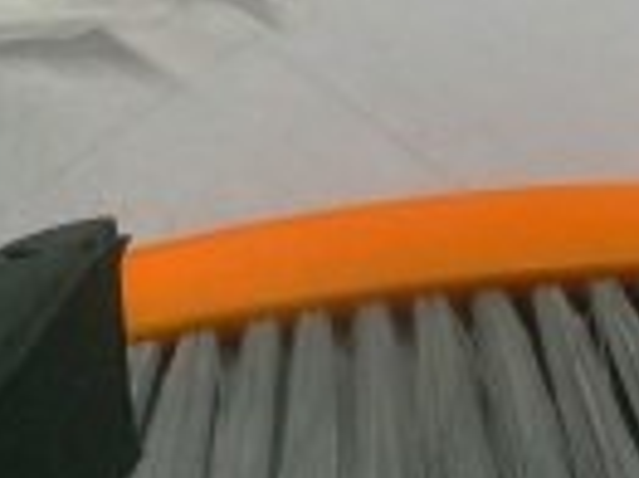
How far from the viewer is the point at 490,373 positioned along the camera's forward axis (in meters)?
0.141

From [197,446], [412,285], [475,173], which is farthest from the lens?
[475,173]

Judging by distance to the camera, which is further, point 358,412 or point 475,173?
point 475,173

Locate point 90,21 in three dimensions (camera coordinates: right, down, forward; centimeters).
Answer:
(-4.0, -3.9, 19.1)

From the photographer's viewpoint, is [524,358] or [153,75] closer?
[524,358]

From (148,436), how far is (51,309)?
1.80 inches

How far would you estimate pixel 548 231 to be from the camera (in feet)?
0.486

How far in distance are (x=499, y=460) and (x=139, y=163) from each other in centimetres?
8.1

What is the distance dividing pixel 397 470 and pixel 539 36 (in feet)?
0.313

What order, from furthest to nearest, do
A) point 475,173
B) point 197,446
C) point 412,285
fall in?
1. point 475,173
2. point 412,285
3. point 197,446

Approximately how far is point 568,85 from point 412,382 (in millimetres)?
73

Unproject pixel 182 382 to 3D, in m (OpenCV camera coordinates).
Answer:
(-0.016, 0.018, 0.131)

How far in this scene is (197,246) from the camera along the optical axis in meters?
0.149

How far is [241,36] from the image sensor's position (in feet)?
0.641

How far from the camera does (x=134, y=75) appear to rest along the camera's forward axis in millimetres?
190

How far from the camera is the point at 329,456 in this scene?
0.430ft

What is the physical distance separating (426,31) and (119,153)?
6.0 centimetres

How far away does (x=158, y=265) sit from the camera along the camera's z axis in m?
0.147

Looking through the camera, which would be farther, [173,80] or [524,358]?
[173,80]

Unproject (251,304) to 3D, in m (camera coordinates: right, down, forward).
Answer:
(-0.009, 0.009, 0.140)

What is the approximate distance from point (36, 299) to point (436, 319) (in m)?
0.073

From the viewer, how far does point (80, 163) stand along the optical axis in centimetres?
18.0

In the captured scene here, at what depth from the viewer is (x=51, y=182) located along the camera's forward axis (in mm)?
177
